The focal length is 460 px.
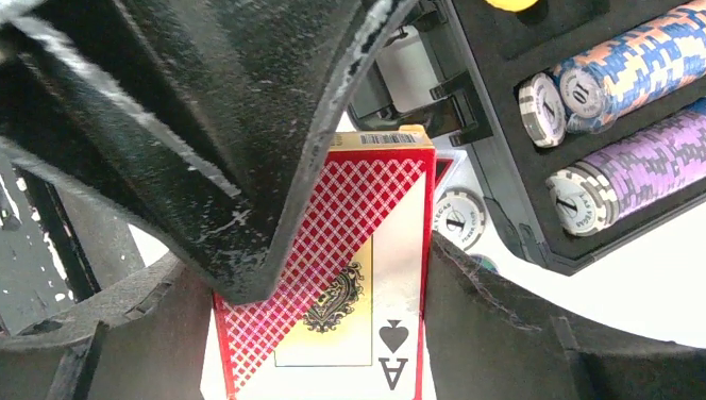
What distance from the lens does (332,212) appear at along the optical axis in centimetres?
12.6

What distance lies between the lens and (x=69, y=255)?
0.248 meters

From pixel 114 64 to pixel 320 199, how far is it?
69 millimetres

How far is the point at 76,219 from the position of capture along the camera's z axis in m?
0.248

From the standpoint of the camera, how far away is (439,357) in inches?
4.80

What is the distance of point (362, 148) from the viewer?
12.1cm

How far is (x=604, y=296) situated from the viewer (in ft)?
1.064

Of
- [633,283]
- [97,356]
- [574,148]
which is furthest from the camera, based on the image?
[633,283]

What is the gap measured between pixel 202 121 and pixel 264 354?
0.302ft

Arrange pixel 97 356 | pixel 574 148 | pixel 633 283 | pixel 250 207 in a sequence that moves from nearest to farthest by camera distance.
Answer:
pixel 97 356, pixel 250 207, pixel 574 148, pixel 633 283

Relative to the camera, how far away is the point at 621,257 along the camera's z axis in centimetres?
32.4

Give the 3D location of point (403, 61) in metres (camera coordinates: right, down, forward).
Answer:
(0.030, -0.083, 0.273)

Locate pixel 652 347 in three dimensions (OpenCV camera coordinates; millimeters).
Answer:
(38, 19, 61)

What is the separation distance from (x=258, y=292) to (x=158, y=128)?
0.163ft

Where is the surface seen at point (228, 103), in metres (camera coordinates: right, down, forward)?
(-0.020, -0.016, 0.073)

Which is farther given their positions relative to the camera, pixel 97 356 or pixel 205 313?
pixel 205 313

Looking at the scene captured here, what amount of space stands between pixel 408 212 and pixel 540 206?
0.147 m

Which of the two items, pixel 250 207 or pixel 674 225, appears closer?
pixel 250 207

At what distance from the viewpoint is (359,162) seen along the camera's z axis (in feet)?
0.397

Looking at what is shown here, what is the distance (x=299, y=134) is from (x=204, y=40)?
20 millimetres

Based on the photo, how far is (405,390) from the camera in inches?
5.94

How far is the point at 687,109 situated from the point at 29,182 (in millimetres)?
361
